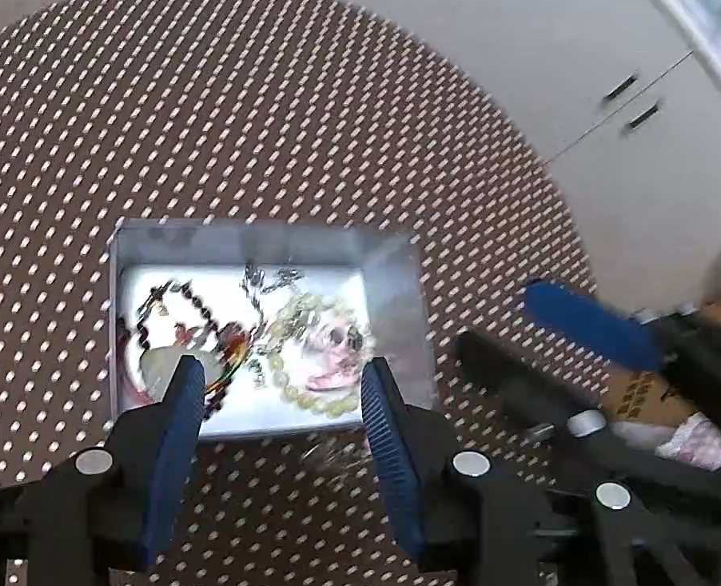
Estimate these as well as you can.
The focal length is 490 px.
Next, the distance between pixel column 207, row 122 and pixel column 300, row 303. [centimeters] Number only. 14.7
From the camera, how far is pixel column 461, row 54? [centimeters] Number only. 105.8
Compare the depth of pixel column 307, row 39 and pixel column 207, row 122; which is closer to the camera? pixel column 207, row 122
